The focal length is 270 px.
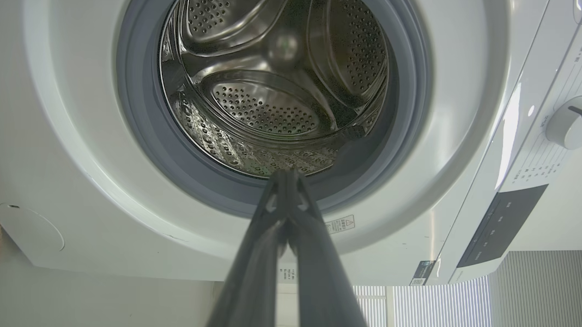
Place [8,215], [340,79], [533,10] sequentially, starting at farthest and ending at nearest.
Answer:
[340,79] > [8,215] > [533,10]

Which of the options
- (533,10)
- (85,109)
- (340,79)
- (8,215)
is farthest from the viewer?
(340,79)

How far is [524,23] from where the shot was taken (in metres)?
0.236

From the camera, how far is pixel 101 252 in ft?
1.432

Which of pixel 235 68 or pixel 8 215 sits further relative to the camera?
pixel 235 68

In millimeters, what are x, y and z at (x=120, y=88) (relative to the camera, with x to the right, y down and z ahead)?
(-194, -85, 302)

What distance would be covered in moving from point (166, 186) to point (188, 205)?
0.139 ft

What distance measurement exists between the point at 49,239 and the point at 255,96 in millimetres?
509

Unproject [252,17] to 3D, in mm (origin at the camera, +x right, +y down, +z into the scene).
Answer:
(-88, -329, 596)

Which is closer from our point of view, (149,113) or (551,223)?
(149,113)

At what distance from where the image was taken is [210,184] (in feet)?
1.279

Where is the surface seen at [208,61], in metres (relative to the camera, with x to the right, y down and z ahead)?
(-0.203, -0.250, 0.656)

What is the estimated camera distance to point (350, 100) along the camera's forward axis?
2.223ft

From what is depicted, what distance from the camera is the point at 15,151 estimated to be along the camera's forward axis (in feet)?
1.093

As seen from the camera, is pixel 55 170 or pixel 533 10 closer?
pixel 533 10

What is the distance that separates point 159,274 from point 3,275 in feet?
0.924

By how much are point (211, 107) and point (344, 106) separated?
1.148 feet

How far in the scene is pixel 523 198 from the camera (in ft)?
1.172

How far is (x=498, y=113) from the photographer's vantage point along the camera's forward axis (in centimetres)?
28.4

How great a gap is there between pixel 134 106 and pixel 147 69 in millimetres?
47

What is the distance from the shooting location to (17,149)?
33.1 centimetres

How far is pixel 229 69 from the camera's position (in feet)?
2.187

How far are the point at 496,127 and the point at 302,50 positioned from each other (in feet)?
1.490
